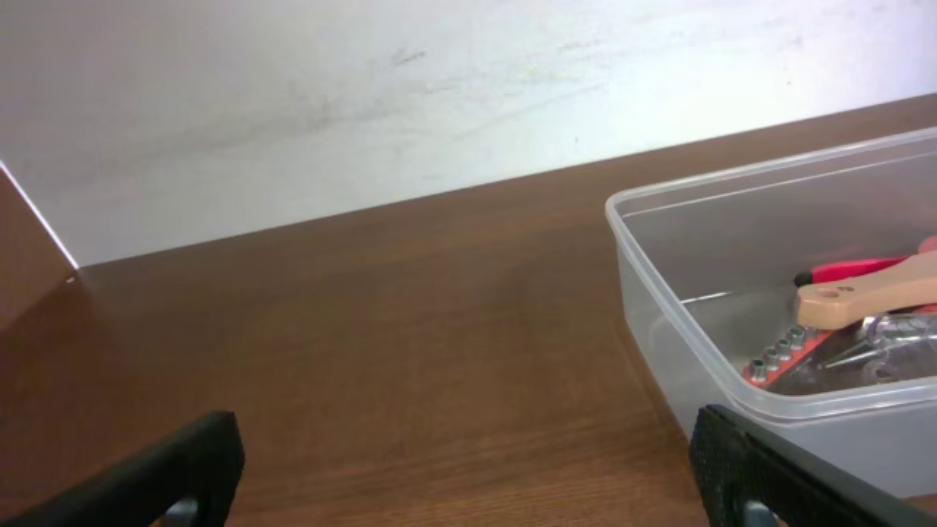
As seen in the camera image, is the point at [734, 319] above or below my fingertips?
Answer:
above
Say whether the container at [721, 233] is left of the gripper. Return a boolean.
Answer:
false
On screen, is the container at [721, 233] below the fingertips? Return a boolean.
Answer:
false
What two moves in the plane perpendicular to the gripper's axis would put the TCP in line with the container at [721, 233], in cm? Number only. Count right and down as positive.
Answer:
(17.7, 5.4)
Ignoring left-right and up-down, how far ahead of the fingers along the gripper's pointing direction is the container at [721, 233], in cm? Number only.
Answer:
23.8
